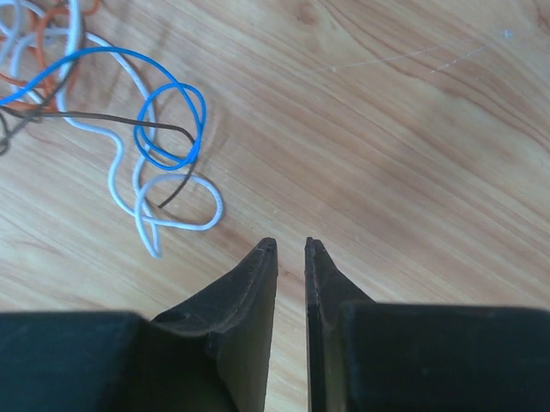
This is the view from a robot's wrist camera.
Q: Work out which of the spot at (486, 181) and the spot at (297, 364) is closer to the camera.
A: spot at (486, 181)
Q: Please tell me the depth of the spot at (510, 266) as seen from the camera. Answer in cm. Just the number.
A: 18.0
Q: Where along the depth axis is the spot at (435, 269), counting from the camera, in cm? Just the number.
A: 18.7
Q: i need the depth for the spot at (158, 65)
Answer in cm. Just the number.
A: 17.2
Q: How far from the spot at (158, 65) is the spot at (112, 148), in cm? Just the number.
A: 5.0
